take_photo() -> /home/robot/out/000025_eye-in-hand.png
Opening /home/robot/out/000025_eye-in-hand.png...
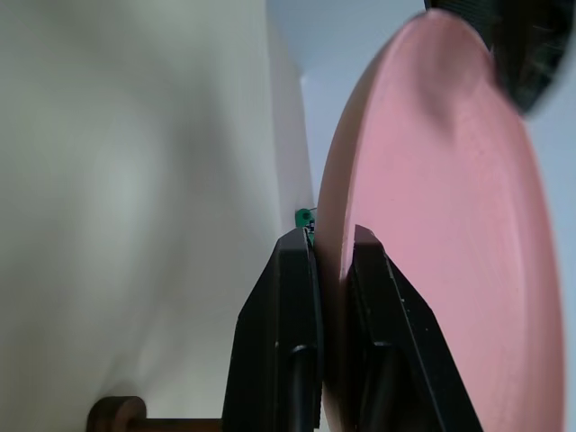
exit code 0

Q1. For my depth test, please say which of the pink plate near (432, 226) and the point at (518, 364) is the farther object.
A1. The point at (518, 364)

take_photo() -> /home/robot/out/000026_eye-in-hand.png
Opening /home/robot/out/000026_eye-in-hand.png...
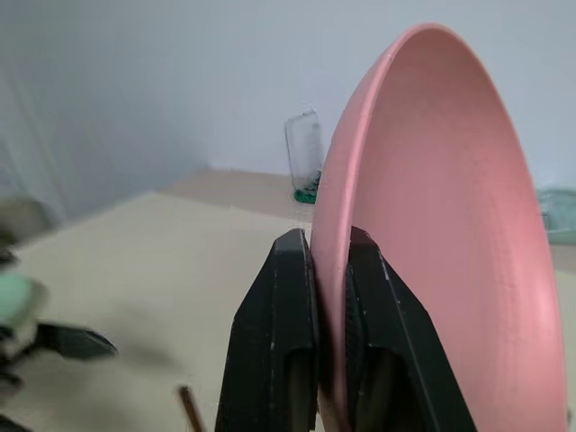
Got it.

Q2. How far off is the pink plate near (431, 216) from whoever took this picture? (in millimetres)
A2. 172 mm

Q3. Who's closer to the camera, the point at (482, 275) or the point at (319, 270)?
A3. The point at (319, 270)

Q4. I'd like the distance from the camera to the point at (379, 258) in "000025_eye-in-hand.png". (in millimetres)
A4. 72 mm

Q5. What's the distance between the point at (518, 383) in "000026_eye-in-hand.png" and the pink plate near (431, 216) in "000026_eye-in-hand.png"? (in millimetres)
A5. 95 mm

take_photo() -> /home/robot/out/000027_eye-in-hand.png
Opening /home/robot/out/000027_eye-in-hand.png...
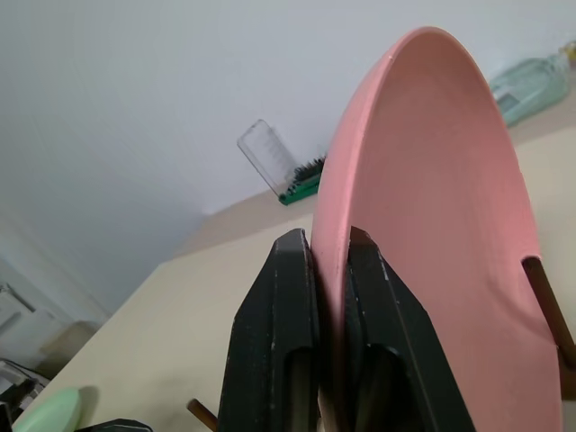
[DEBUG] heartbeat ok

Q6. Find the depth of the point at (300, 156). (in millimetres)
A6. 765 mm

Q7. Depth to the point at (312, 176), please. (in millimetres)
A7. 694 mm

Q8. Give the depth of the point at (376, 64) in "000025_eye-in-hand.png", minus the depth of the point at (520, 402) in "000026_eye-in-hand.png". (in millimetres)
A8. -78 mm

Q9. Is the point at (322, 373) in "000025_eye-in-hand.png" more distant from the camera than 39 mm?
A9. Yes

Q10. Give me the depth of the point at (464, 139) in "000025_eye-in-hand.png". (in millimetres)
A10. 176 mm

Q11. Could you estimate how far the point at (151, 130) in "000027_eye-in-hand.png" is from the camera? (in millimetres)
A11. 863 mm

